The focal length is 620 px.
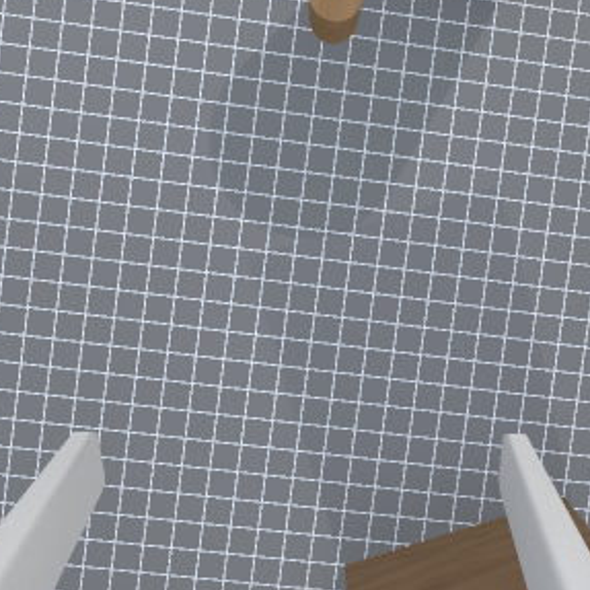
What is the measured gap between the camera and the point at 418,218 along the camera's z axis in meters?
0.23

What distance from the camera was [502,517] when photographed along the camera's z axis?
249 mm

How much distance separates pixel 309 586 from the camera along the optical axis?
25.7 cm

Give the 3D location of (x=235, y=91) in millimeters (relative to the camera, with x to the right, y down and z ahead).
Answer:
(-22, -77, 227)

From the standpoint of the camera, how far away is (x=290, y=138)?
0.752 feet

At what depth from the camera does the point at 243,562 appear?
25.6cm

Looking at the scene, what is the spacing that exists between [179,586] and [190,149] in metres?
0.17

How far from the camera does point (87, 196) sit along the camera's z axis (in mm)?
235

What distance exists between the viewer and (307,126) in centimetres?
22.8

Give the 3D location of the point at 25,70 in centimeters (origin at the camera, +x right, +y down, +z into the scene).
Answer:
(-9.8, -8.3, 22.9)

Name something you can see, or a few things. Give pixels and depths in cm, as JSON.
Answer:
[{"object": "cylinder", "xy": [334, 5], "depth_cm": 19.2}]

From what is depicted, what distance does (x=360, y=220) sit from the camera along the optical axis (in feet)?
0.77
